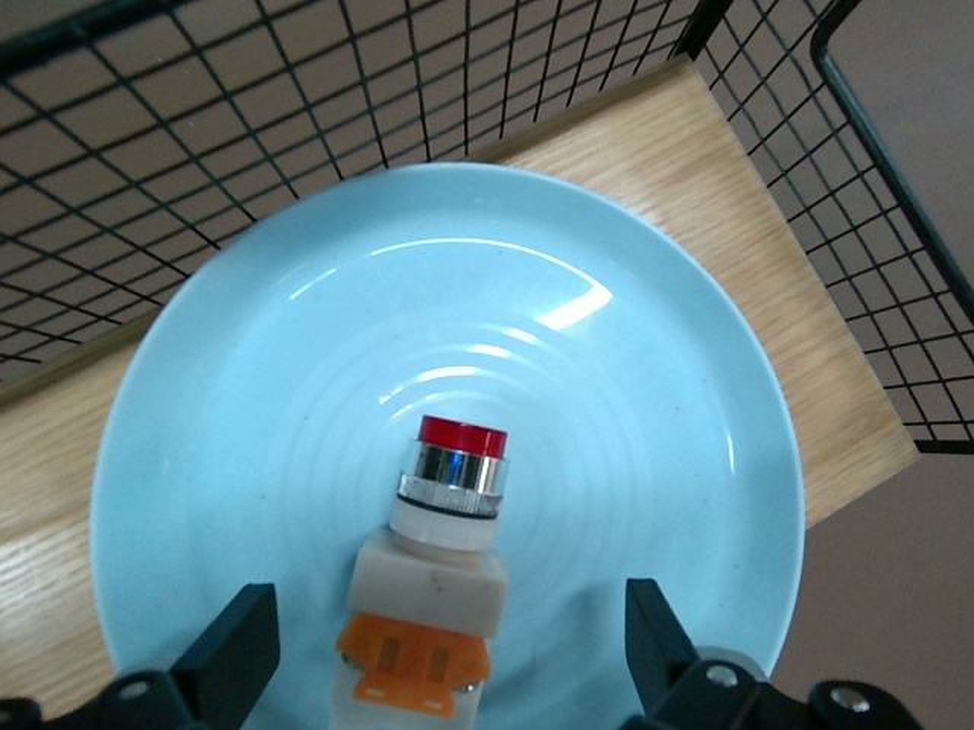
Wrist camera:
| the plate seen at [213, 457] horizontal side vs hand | left |
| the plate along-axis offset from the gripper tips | 1 cm |
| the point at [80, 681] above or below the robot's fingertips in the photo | below |
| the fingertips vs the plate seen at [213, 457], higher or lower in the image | lower |
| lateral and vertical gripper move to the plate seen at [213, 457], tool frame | left 7 cm / up 4 cm |
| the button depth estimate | 16 cm |
